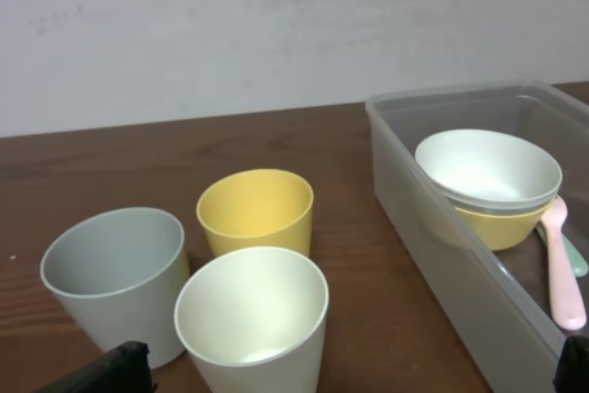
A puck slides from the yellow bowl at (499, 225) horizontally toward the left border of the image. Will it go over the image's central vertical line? yes
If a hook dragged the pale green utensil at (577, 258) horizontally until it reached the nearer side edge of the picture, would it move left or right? right
